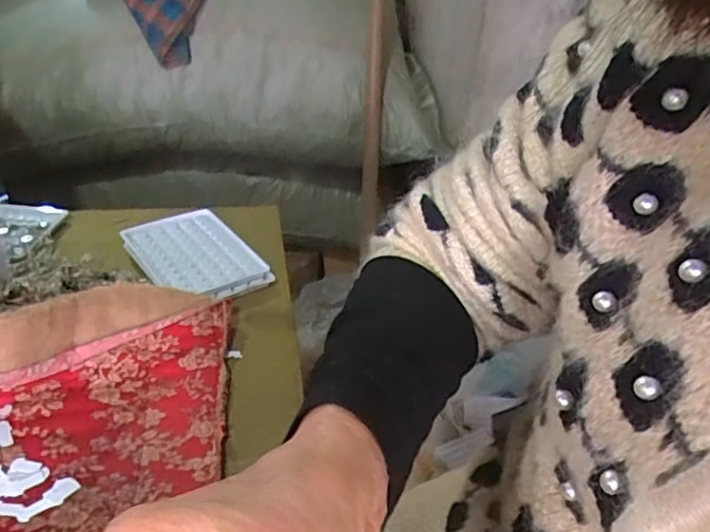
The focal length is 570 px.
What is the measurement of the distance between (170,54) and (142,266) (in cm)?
120.3

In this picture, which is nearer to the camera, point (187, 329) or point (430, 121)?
point (187, 329)

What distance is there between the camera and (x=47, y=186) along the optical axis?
4.060 ft

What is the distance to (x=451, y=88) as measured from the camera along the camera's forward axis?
1368mm

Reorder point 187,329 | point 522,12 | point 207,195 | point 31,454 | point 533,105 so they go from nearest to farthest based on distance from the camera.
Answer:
point 533,105 → point 31,454 → point 187,329 → point 522,12 → point 207,195

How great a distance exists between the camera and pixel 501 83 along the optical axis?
50.35 inches

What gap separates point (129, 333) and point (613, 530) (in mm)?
317

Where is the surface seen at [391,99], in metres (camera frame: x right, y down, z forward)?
(0.083, -0.391, 1.355)

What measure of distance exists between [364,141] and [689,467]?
47.14 inches

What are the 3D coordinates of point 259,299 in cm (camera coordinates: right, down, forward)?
(-8.4, 2.9, 49.2)

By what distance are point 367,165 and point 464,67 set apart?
1.005 feet

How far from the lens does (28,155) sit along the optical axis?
3.669 feet

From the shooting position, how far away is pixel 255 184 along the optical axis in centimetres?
144.3

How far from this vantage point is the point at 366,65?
1337 millimetres

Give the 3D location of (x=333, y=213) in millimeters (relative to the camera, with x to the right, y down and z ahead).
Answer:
(-60, -142, 1541)

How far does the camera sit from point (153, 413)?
36.4 centimetres

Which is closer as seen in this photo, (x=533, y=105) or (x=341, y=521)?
(x=341, y=521)

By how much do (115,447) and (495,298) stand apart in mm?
242

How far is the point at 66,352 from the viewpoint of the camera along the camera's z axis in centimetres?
36.9

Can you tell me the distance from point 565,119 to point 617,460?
5.79 inches

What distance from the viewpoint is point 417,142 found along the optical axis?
4.164ft

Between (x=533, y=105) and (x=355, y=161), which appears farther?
(x=355, y=161)

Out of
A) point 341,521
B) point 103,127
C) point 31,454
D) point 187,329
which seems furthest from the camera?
point 103,127
